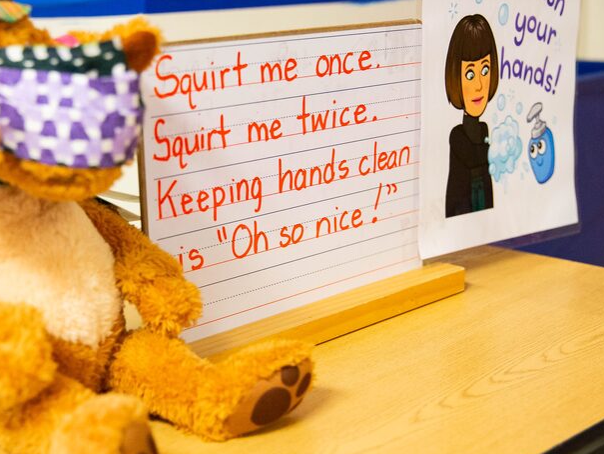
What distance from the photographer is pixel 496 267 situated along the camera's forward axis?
3.88 feet

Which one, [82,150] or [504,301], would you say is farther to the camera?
[504,301]

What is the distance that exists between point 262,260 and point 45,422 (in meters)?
0.34

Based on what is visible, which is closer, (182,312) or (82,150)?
(82,150)

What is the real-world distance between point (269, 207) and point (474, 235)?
34cm

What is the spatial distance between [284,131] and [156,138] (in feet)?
0.52

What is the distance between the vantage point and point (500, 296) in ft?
3.52

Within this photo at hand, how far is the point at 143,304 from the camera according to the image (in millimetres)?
747

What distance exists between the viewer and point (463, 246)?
112 centimetres

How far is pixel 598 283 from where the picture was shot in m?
1.12

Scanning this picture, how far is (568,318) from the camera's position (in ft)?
3.27

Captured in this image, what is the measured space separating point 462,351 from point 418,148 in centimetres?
27

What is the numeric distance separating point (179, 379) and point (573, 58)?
79 cm

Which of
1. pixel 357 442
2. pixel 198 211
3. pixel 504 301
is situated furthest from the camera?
pixel 504 301

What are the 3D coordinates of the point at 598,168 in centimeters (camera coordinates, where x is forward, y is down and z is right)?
(174, -12, 60)

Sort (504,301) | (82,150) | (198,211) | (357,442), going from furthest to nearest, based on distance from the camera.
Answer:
(504,301)
(198,211)
(357,442)
(82,150)

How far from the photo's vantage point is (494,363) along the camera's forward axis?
876 mm

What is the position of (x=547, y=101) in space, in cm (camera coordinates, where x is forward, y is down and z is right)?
(119, -17, 34)

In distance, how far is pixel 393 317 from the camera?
1.01 m

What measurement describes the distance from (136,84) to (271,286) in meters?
0.37

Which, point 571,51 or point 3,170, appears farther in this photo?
point 571,51

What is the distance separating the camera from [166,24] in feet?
3.09

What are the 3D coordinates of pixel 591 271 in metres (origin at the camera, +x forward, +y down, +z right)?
(1.17, 0.06, 0.39)
